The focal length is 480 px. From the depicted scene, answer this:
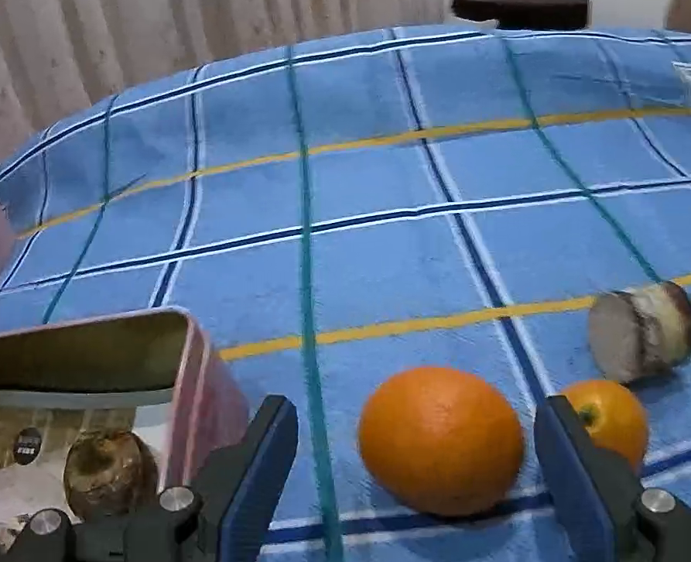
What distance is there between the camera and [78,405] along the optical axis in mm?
186

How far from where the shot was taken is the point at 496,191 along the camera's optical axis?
9.86 inches

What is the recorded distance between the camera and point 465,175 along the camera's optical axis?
26.6 centimetres

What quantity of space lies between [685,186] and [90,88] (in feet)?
3.694

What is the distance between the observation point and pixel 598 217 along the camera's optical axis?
21.9 centimetres

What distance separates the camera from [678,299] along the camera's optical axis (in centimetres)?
13.4

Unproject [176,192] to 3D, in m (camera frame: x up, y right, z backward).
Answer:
(0.059, -0.116, -0.307)

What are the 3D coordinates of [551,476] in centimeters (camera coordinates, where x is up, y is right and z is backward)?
(-4.6, 4.7, -9.6)

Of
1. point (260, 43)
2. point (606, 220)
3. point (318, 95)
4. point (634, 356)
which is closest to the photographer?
point (634, 356)

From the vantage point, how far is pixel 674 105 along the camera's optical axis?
0.275 metres

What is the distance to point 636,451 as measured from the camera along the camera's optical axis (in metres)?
0.105

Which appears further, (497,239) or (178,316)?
(497,239)

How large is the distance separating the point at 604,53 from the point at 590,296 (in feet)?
0.723

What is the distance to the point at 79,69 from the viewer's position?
2.852 feet

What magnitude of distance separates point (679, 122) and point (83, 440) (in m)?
0.400

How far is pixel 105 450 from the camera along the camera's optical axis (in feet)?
0.459

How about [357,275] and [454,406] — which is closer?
[454,406]

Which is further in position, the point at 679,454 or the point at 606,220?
the point at 606,220

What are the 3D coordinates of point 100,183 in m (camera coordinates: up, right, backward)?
(0.074, -0.194, -0.332)

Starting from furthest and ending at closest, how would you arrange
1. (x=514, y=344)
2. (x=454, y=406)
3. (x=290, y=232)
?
(x=290, y=232), (x=514, y=344), (x=454, y=406)

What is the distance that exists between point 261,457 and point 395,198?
191 mm

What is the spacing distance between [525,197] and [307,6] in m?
1.498

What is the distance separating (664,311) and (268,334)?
0.507 ft
